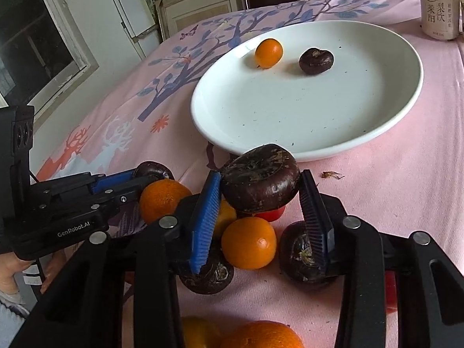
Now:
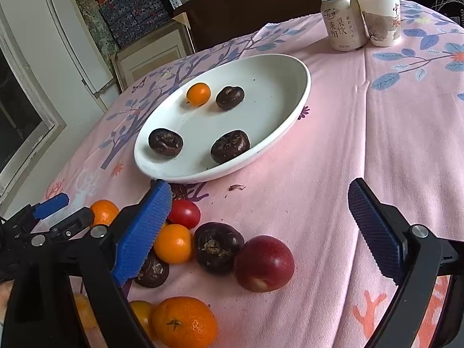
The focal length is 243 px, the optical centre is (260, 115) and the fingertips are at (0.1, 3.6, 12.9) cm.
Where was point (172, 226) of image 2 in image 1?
[250, 221]
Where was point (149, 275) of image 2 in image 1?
[209, 282]
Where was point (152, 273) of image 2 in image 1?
[213, 280]
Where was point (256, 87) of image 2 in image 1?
[345, 55]
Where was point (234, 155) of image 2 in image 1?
[335, 140]
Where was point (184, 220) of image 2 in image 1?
[267, 212]
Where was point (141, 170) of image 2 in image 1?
[200, 132]
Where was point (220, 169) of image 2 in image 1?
[315, 153]
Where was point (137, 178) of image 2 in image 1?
[187, 138]
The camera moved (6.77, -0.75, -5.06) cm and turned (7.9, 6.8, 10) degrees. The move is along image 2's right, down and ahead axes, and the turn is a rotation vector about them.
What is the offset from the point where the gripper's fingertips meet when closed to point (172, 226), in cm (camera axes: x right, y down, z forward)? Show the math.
In image 1: (250, 221)
Lens distortion: too large to triangulate
Depth by eye ~ 18.1 cm
Right of the camera ~ -7.5 cm
Down from the camera ~ 9.4 cm
Offset = (right, down, depth) - fingertips = (-7.5, 9.4, 18.1) - (0.1, 3.6, 12.9) = (-7.6, 5.8, 5.2) cm
Would closing now pinch that exact spot? no
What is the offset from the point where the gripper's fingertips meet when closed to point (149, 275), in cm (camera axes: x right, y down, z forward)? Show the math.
In image 1: (209, 282)
Lens distortion: too large to triangulate
Depth by eye ~ 15.7 cm
Right of the camera ~ -9.5 cm
Down from the camera ~ 13.6 cm
Offset = (right, down, depth) - fingertips = (-9.5, 13.6, 15.7) - (0.1, 3.6, 12.9) = (-9.6, 10.0, 2.8) cm
Would closing now pinch that exact spot? no
